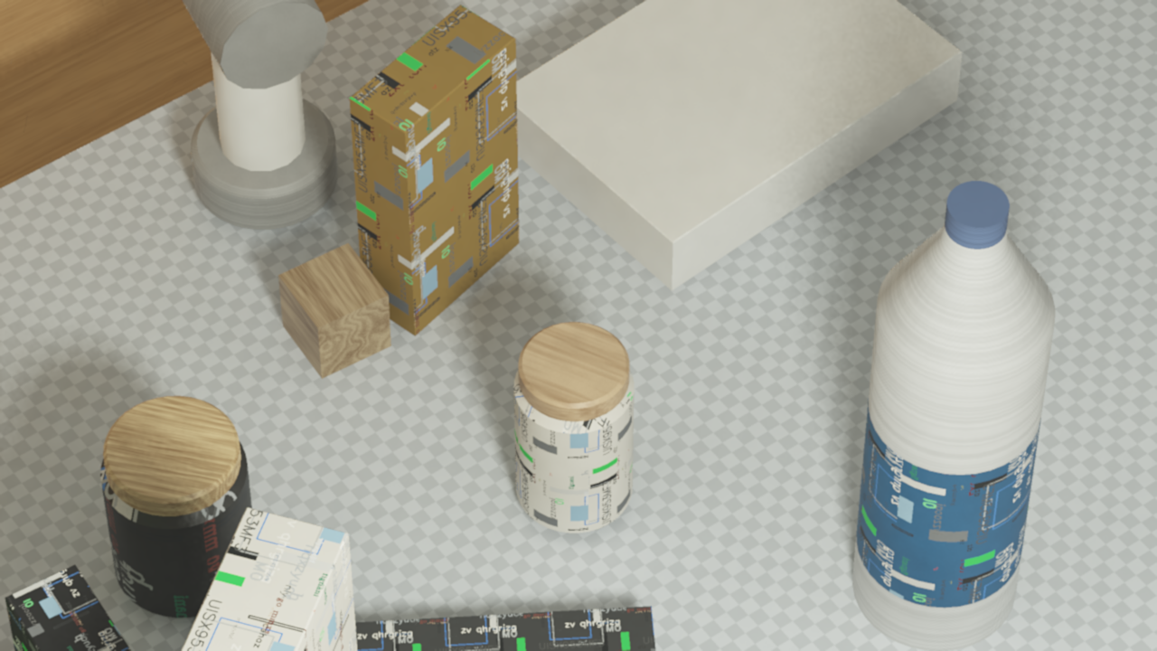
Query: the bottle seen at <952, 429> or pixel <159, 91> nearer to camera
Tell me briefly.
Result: The bottle seen at <952, 429> sits closer.
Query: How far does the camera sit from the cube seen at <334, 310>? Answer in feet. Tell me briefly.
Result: Somewhere near 7.3 feet.
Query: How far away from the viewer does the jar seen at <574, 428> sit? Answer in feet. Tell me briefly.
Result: About 7.0 feet from the camera.
